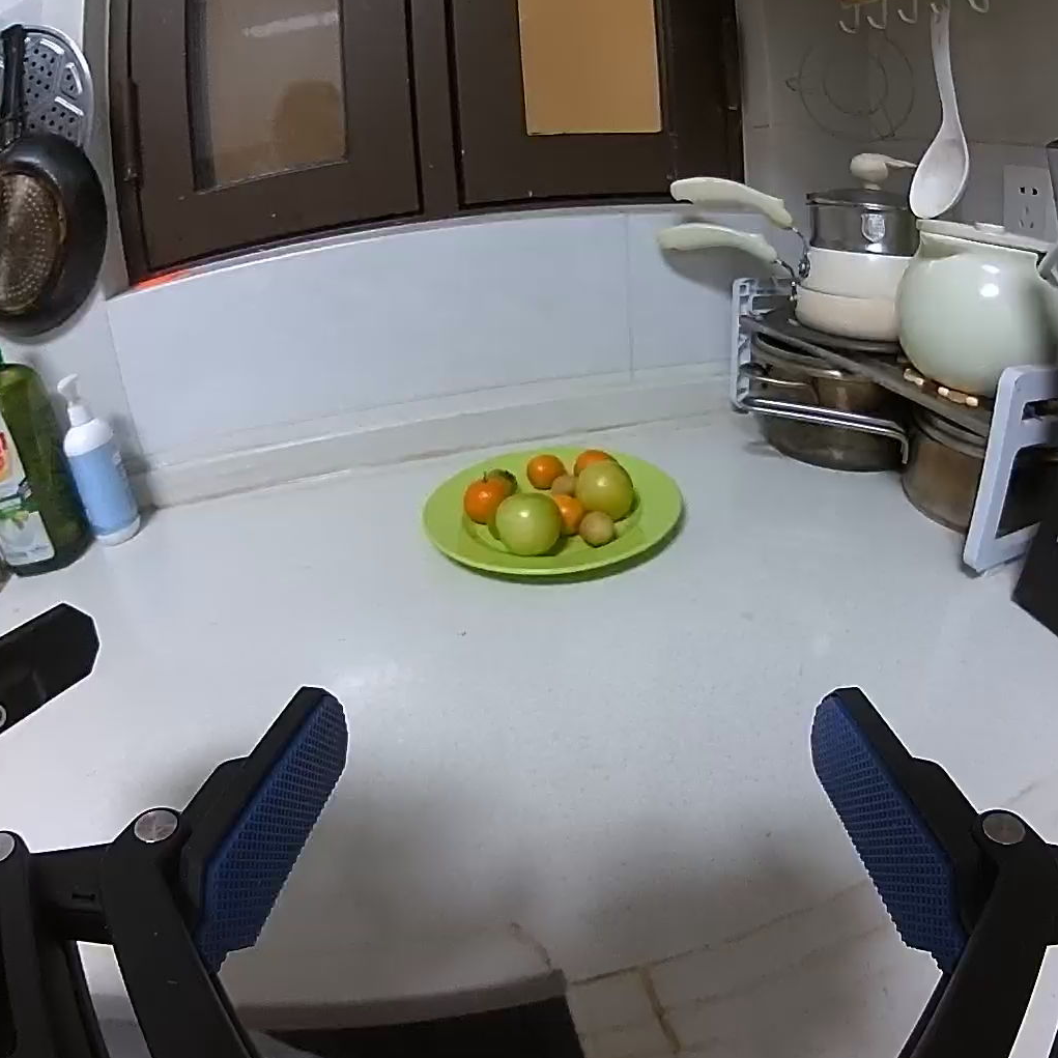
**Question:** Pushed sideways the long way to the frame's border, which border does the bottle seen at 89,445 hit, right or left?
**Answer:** right

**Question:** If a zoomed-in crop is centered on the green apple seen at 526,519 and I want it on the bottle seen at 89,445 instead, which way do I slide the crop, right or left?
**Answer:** left

